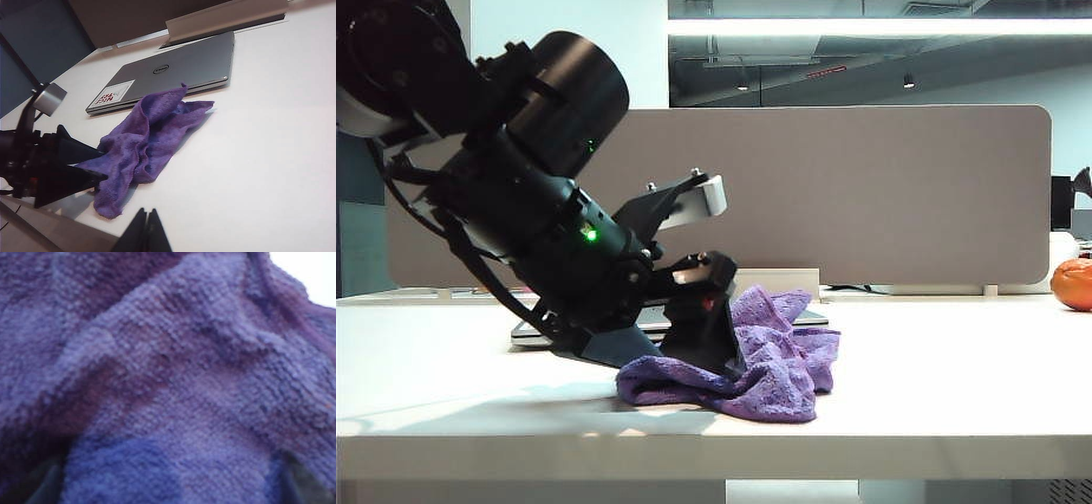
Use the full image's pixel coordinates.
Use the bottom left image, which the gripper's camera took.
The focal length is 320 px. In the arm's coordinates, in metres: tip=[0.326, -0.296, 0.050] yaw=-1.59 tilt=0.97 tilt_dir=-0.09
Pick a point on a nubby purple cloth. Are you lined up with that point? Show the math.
Nubby purple cloth: pixel (182, 341)
Going straight down, the gripper lands at: (171, 464)
Error right in the image: about 0.001 m
Error up in the image: about 0.036 m
Image right, in the arm's axes = (cos(yaw), sin(yaw)) = (cos(-1.59), sin(-1.59)) = (-0.019, -1.000)
Image up, in the arm's axes = (-sin(yaw), cos(yaw)) = (1.000, -0.019)
Move = error right * image right + error up * image up = 0.001 * (-0.019, -1.000) + 0.036 * (1.000, -0.019) = (0.036, -0.002) m
Goal = tip + move = (0.326, -0.296) + (0.036, -0.002) = (0.362, -0.298) m
Length of the move = sqrt(0.036^2 + (-0.002)^2) = 0.036 m
Lined up (within 0.02 m)? 0.036 >= 0.02, so no
